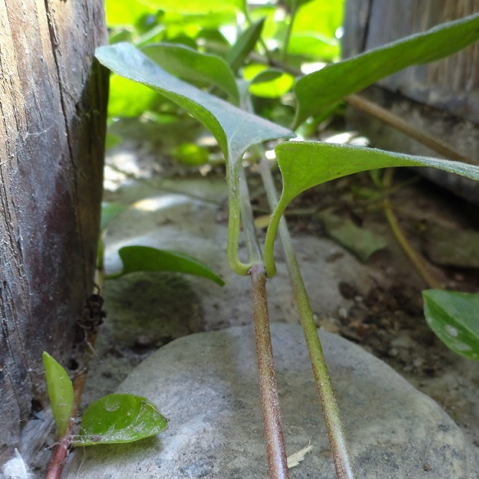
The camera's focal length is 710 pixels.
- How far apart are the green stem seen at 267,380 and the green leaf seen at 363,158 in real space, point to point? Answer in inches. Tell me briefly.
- Around 2.2 inches, point to point.
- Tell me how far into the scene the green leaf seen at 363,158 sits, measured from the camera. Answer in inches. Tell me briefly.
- Roughly 5.6 inches.
